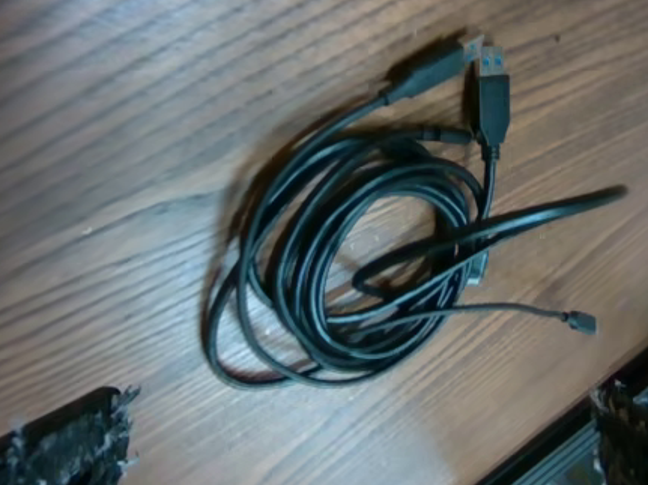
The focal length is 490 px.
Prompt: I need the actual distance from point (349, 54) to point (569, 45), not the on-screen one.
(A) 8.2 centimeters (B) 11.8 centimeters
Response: B

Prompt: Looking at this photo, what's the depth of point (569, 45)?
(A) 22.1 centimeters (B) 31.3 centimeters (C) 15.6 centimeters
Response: A

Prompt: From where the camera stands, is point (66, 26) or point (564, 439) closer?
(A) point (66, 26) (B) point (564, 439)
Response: A

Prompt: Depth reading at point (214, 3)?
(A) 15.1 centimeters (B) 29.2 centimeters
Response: A

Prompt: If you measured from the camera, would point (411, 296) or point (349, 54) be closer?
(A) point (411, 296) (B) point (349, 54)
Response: B

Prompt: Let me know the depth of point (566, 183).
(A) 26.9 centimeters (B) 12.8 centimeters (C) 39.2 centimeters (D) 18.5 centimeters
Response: A

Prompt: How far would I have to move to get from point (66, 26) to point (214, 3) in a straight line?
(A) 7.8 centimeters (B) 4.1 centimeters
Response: B

